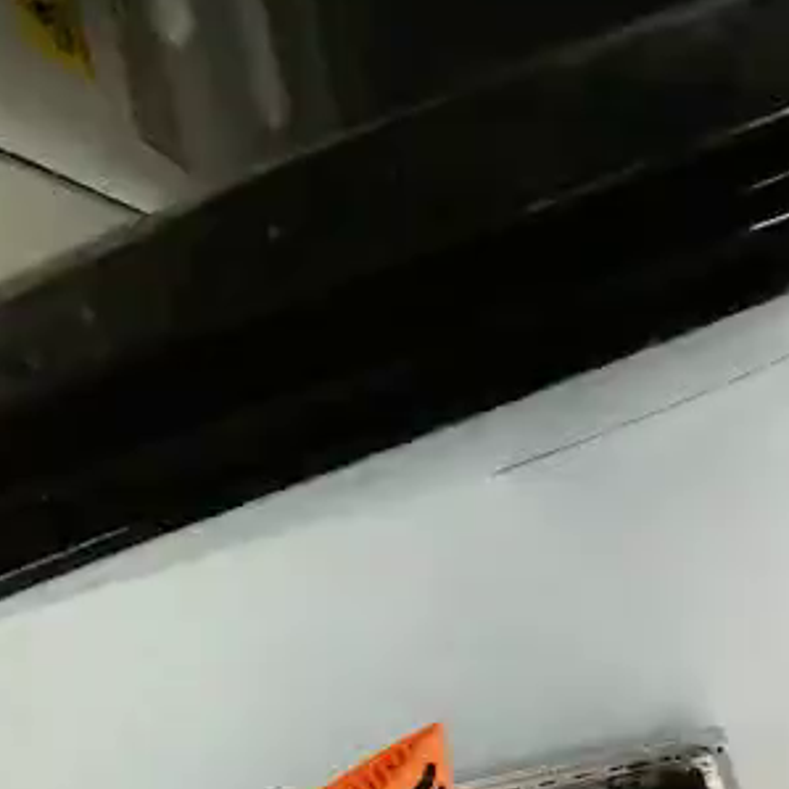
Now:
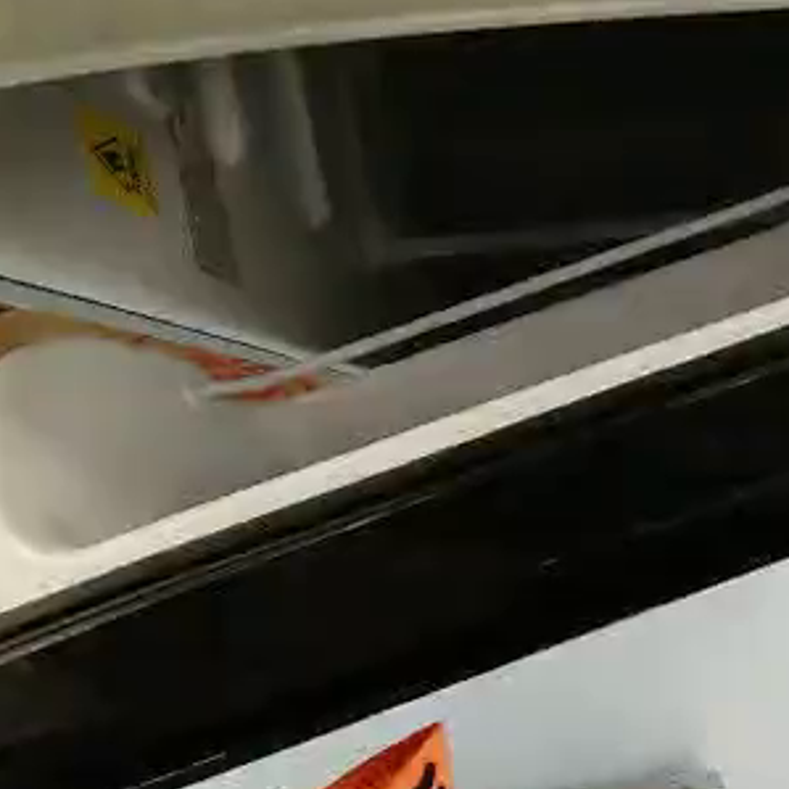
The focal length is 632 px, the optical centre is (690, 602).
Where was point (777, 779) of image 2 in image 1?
[780, 735]
